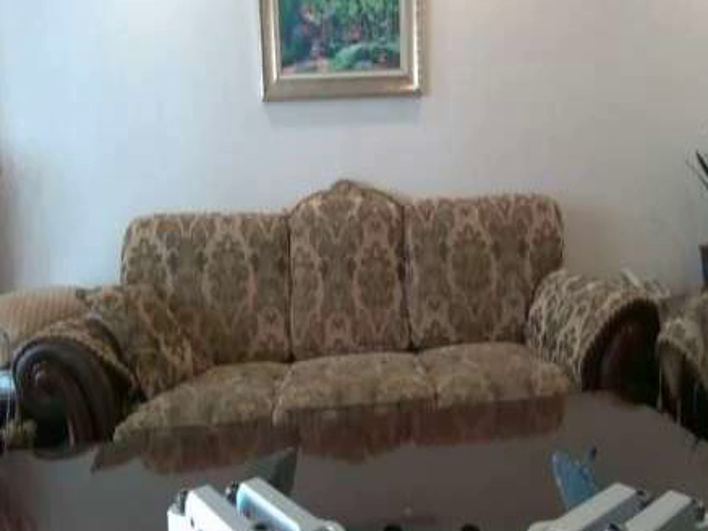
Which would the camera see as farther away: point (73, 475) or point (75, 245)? point (75, 245)
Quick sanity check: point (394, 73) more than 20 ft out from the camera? nope
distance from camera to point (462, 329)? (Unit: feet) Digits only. 7.9
